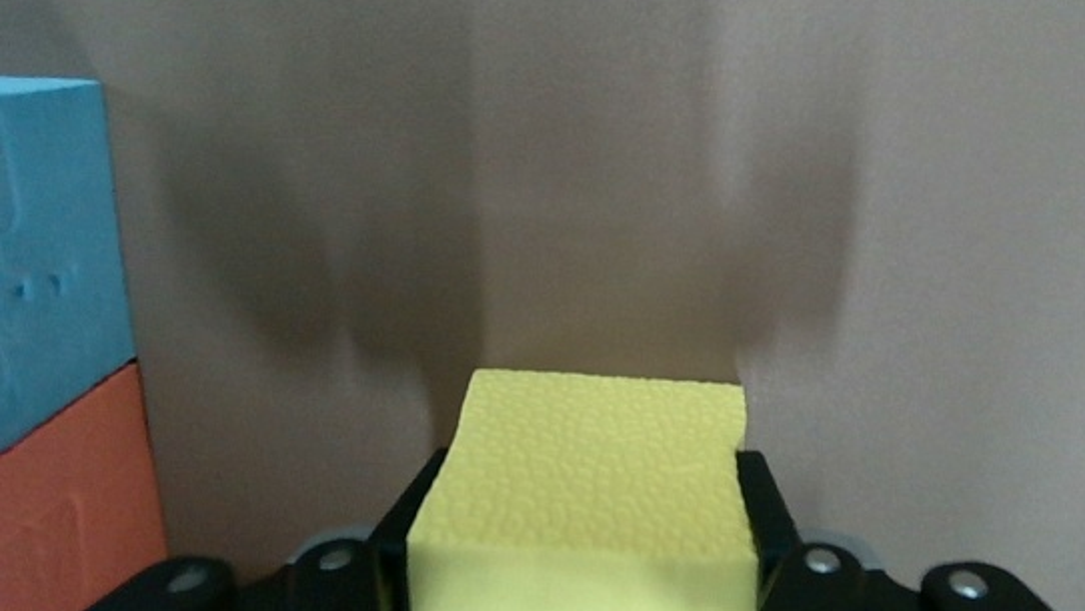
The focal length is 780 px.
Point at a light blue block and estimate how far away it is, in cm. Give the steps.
Position in the image: (65, 303)
Edge pixels: (67, 81), (67, 403)
Size in pixels = 403 − 81 = 322 px
Actual size ≈ 6.2 cm
Depth = focal length × actual size / size in pixels = 780 × 6.2 / 322 = 15.0 cm
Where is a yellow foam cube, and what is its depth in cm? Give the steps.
Position in the image: (585, 555)
Edge pixels: (411, 532), (749, 532)
Size in pixels = 749 − 411 = 338 px
Actual size ≈ 5.3 cm
Depth = focal length × actual size / size in pixels = 780 × 5.3 / 338 = 12.2 cm
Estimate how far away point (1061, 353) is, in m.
0.175
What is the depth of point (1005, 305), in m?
0.172
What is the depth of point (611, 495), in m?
0.131
